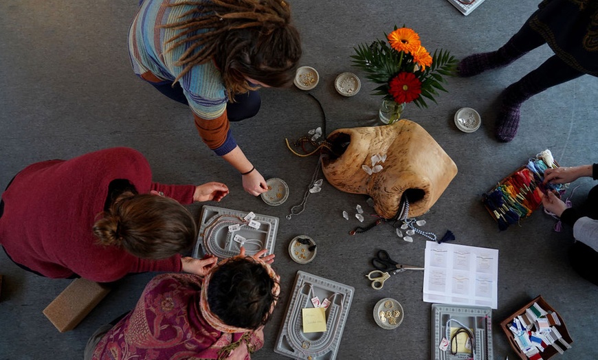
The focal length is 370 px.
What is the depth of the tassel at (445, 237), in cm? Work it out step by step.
Edges: (451, 230), (439, 243)
Real size ≈ 9.1 cm
Apparent size = √((451 - 439)² + (243 - 230)²) = 18 px
Depth = focal length × real size / apparent size = 370 × 9.1 / 18 = 187.1 cm
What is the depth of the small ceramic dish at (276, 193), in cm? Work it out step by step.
Edges: (260, 194), (288, 194)
Real size ≈ 15.2 cm
Apparent size = 288 - 260 = 28 px
Depth = focal length × real size / apparent size = 370 × 15.2 / 28 = 200.9 cm
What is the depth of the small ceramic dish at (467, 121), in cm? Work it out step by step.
Edges: (453, 120), (481, 120)
Real size ≈ 15.7 cm
Apparent size = 481 - 453 = 28 px
Depth = focal length × real size / apparent size = 370 × 15.7 / 28 = 207.5 cm
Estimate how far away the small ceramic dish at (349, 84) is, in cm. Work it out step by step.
Edges: (333, 84), (361, 84)
Real size ≈ 15.7 cm
Apparent size = 361 - 333 = 28 px
Depth = focal length × real size / apparent size = 370 × 15.7 / 28 = 207.5 cm
